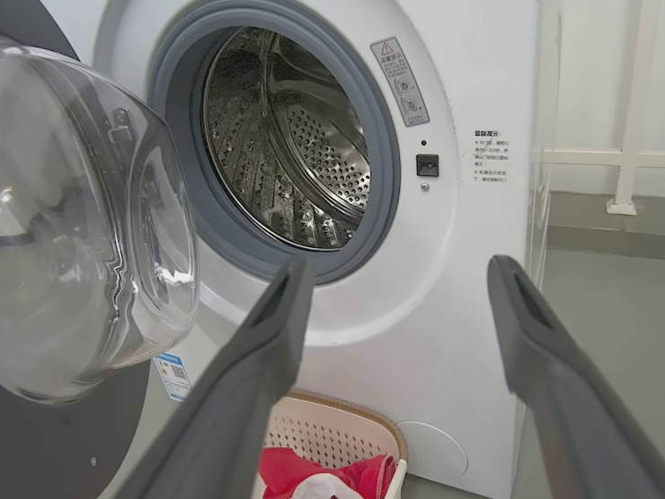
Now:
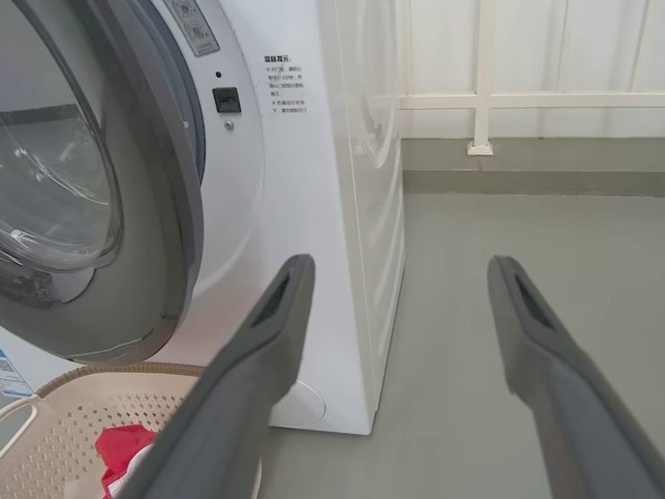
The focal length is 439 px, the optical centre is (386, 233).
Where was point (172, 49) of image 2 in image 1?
[386, 120]
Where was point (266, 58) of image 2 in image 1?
[476, 132]
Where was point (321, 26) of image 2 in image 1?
[533, 105]
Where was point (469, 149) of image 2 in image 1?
[610, 207]
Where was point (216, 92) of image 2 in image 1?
[418, 158]
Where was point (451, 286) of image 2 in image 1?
[589, 353]
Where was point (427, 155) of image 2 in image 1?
[564, 210]
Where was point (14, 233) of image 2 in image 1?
[218, 261]
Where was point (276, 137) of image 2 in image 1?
[471, 201]
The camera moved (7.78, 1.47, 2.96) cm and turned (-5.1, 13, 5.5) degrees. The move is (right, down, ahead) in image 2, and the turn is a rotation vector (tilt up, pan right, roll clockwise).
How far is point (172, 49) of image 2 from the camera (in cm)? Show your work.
Match in image 1: (386, 120)
Lens distortion: small
Without the rotation = (386, 120) rotated by (5.1, -13, -5.5) degrees = (270, 79)
Shift in x = 270 - 172 = 98 px
Pixels from centre = 270 - 386 = -116 px
Depth = (focal length * move right - pixels from centre * move ahead) / shift = (439 * 7.78 - (-116) * 2.96) / 98 = (3415.42 - (-343.36)) / 98 = 3758.78 / 98 = 38.4 cm
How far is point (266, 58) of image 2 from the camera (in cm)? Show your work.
Match in image 1: (476, 132)
Lens distortion: small
Without the rotation = (476, 132) rotated by (5.1, -13, -5.5) degrees = (364, 89)
Shift in x = 364 - 266 = 98 px
Pixels from centre = 364 - 386 = -22 px
Depth = (focal length * move right - pixels from centre * move ahead) / shift = (439 * 7.78 - (-22) * 2.96) / 98 = (3415.42 - (-65.12)) / 98 = 3480.54 / 98 = 35.5 cm
